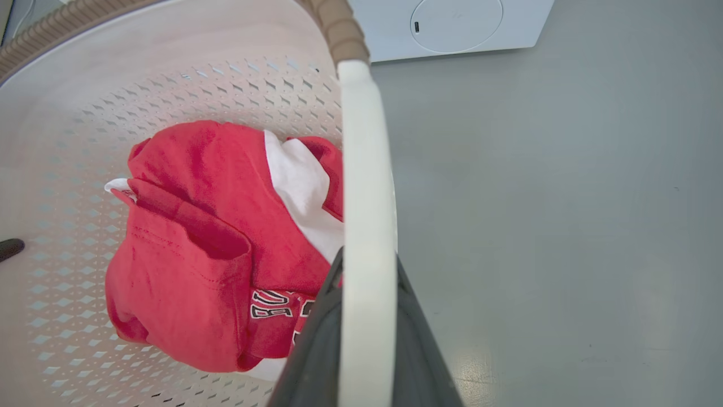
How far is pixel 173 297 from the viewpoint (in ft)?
0.56

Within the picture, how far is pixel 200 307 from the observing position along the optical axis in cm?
16.2

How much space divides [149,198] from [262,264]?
0.10 m

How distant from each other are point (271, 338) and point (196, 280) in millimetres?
57

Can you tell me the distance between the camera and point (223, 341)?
6.36 inches

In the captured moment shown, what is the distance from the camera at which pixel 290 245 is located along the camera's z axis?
16.7 cm

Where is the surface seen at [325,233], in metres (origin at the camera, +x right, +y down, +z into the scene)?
(-0.022, 0.005, 0.164)

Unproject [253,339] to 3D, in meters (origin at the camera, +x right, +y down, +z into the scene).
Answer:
(-0.067, 0.071, 0.171)

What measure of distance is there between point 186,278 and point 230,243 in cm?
3.3

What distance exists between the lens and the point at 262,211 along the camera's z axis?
6.66 inches

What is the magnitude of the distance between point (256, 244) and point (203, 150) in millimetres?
75

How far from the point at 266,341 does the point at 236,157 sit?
0.383 ft

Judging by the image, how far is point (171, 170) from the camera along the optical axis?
0.19m

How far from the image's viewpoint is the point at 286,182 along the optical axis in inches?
6.54

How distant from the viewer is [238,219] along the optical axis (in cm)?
17.6

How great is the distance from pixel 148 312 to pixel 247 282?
2.85 inches

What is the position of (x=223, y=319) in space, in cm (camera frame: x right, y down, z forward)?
(-8.1, 5.5, 16.1)

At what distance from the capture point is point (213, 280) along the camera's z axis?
16.0 cm
